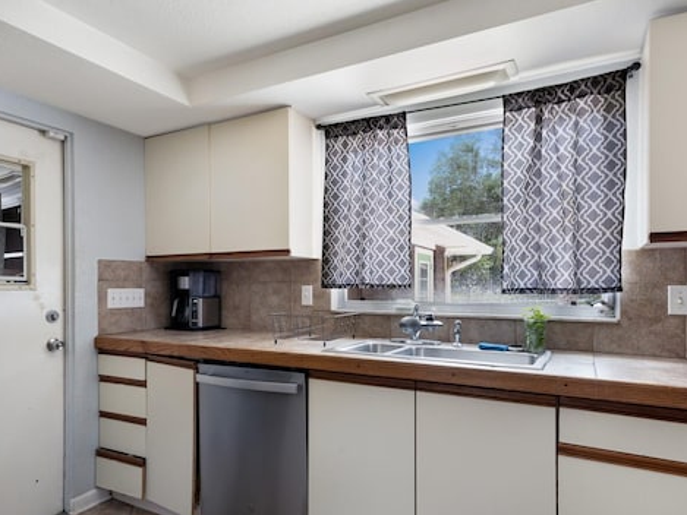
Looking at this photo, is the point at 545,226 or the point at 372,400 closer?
the point at 372,400

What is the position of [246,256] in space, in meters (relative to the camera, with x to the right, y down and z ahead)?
(-0.54, 0.00, 2.47)

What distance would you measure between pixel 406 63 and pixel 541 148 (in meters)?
0.73

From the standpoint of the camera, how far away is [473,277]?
2.33 m

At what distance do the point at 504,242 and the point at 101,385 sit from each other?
2.28 metres

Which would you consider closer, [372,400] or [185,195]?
[372,400]

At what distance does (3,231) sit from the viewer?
82.8 inches

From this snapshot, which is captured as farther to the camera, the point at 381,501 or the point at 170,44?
the point at 170,44

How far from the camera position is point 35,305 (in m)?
2.20

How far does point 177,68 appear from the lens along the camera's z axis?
2.22 m

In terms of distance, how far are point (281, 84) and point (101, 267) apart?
4.78 ft

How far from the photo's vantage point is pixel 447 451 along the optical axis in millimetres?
1601

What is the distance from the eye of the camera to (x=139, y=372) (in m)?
2.31

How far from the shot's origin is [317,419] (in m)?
1.84

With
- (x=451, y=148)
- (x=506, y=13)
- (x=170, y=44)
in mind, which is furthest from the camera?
(x=451, y=148)

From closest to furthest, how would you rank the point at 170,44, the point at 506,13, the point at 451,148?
the point at 506,13
the point at 170,44
the point at 451,148

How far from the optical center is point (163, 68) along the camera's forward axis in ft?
7.20

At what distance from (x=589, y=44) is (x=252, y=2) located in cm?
130

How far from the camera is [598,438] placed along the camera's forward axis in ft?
4.63

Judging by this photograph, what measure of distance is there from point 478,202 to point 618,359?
95 cm

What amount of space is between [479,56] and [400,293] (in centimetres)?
121

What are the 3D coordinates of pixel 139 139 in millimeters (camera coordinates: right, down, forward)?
(-1291, -742, 2808)

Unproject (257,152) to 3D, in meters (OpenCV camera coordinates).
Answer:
(-0.47, -0.57, 2.45)
